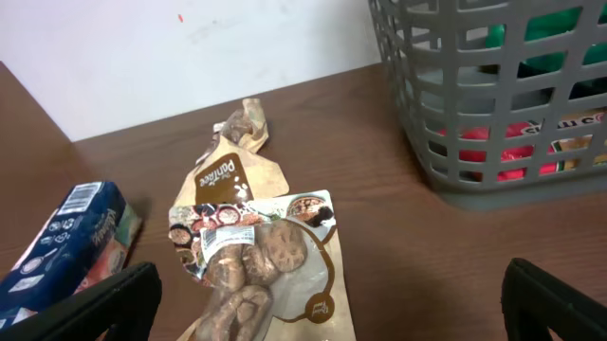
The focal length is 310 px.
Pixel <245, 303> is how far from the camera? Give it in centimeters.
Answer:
About 24.1 centimeters.
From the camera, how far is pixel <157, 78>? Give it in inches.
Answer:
About 23.9 inches.
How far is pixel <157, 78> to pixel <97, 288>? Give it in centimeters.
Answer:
About 62.2 centimeters.
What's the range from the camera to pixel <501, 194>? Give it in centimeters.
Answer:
About 27.6 centimeters.
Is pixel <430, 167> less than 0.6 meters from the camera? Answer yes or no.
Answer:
Yes.
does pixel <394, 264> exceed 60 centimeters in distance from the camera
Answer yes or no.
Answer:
No.
